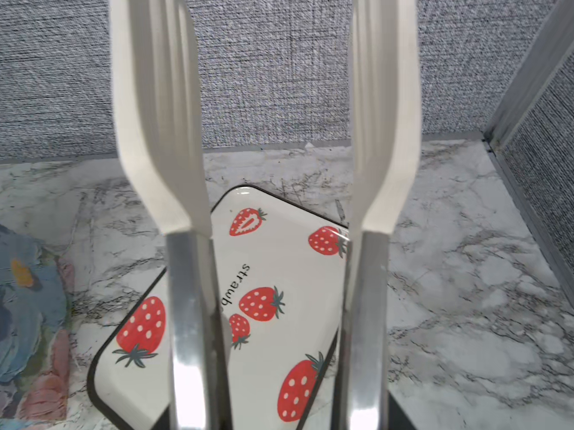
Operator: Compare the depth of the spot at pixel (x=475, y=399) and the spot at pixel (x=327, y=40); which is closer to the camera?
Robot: spot at pixel (x=475, y=399)
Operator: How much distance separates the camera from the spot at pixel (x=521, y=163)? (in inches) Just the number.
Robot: 22.1
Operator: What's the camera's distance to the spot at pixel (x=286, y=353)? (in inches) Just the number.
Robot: 14.8
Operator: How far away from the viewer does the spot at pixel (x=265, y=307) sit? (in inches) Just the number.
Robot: 16.1
